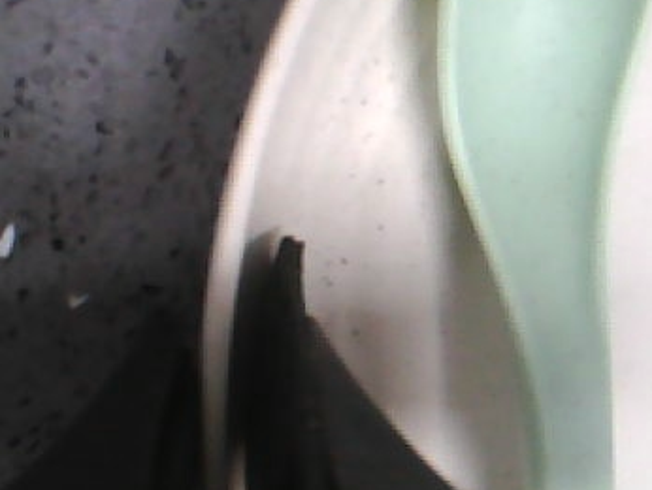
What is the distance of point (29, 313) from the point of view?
0.419 feet

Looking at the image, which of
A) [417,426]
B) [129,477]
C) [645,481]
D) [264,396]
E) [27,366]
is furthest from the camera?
[645,481]

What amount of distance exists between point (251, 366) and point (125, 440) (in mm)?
33

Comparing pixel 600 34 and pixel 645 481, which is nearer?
pixel 600 34

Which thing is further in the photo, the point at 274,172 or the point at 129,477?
the point at 274,172

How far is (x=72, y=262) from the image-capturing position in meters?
0.129

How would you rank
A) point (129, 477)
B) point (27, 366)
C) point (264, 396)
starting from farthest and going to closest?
point (27, 366)
point (264, 396)
point (129, 477)

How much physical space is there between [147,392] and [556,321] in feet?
0.241

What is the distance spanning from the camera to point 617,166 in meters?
0.164

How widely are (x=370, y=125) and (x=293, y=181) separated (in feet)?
0.051

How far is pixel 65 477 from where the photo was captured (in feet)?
0.256

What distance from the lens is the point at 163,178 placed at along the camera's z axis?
0.133m

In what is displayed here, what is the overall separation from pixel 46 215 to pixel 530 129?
0.071m

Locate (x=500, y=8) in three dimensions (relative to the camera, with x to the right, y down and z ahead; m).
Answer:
(0.025, -0.034, 0.133)

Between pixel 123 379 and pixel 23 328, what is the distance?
0.117 feet

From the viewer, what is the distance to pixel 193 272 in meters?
0.137

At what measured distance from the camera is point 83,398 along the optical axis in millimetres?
132

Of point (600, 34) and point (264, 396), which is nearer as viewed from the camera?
point (264, 396)

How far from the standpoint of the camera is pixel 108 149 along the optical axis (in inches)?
5.11

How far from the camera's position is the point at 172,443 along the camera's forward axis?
0.097 meters

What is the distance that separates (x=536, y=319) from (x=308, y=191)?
0.040 metres

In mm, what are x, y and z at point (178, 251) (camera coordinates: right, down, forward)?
(-22, 1, 136)

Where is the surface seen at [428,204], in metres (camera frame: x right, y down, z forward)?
(0.016, -0.006, 0.144)
